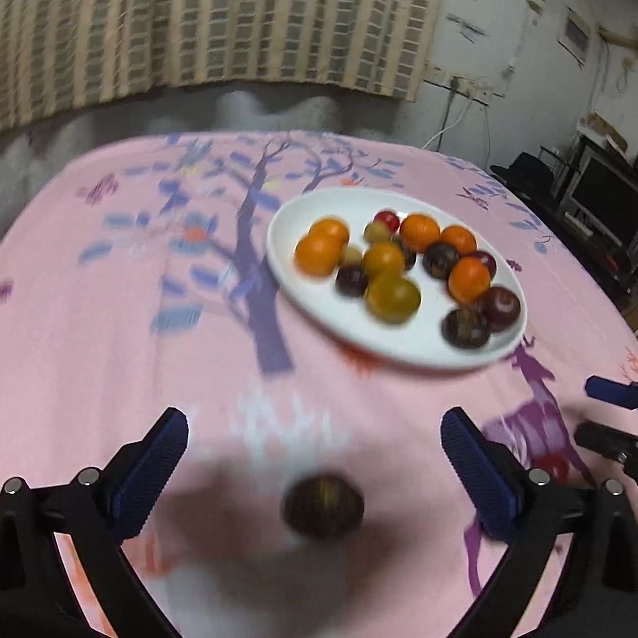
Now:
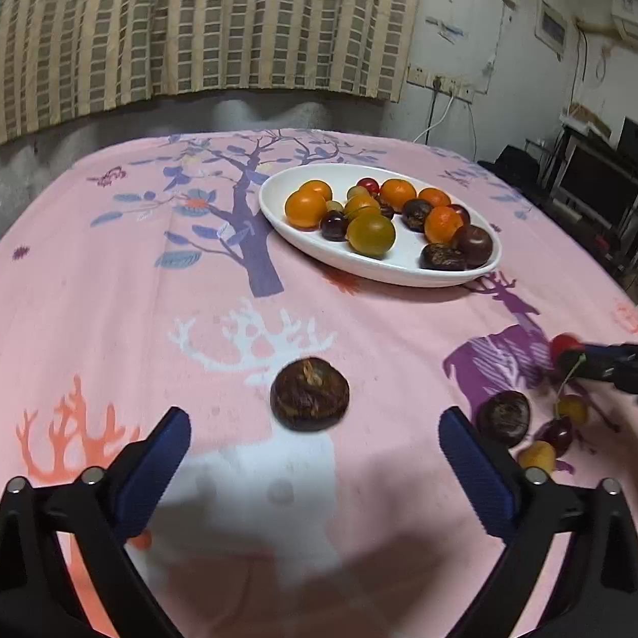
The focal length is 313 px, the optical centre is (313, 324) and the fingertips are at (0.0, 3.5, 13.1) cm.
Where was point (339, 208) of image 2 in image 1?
[357, 257]
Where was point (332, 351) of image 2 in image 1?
[347, 452]
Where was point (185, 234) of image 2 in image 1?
[183, 281]
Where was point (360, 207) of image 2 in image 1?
[382, 262]
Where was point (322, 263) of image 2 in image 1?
[337, 338]
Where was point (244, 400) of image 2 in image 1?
[253, 496]
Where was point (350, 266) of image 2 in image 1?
[369, 347]
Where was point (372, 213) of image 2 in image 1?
[395, 270]
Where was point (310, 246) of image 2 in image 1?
[324, 318]
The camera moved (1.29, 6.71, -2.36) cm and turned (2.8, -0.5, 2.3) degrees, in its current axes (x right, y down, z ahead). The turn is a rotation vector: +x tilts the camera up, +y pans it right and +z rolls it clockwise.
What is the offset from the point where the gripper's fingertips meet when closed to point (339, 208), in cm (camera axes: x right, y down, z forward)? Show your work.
Match in image 1: (357, 257)
Lens distortion: too large to triangulate
Depth ≈ 29.5 cm
Right of the camera ≈ 2.6 cm
Down from the camera ≈ -11.6 cm
Offset = (right, down, depth) - fingertips = (2.6, -11.6, 29.5) - (0.0, 3.5, 13.1) = (2.6, -15.1, 16.4) cm
Is that point where the fingertips would close? no
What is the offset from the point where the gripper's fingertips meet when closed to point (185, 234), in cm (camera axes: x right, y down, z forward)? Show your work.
Match in image 1: (183, 281)
Lens distortion: too large to triangulate
Depth ≈ 27.1 cm
Right of the camera ≈ -12.2 cm
Down from the camera ≈ -8.6 cm
Offset = (right, down, depth) - fingertips = (-12.2, -8.6, 27.1) - (0.0, 3.5, 13.1) = (-12.2, -12.1, 14.0) cm
Is that point where the fingertips would close? no
